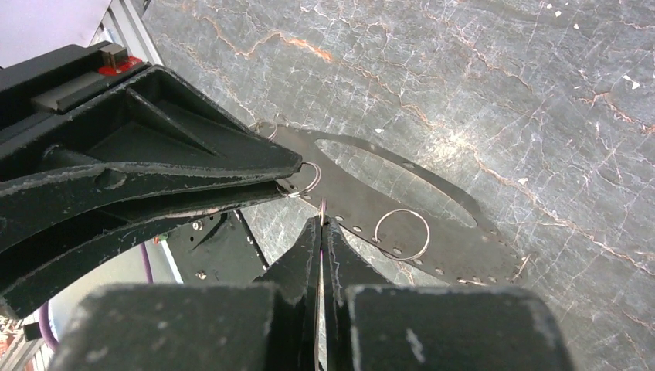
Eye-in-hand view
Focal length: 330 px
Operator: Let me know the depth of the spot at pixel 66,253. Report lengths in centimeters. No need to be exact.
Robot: 12 centimeters
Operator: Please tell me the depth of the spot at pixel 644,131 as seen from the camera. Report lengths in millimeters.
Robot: 180 millimeters
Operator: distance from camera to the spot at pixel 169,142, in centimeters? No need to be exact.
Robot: 14 centimeters
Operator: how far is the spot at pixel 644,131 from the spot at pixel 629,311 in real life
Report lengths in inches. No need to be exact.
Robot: 4 inches
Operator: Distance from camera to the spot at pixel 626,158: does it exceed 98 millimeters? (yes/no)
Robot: yes
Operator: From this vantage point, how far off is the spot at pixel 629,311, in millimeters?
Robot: 180 millimeters
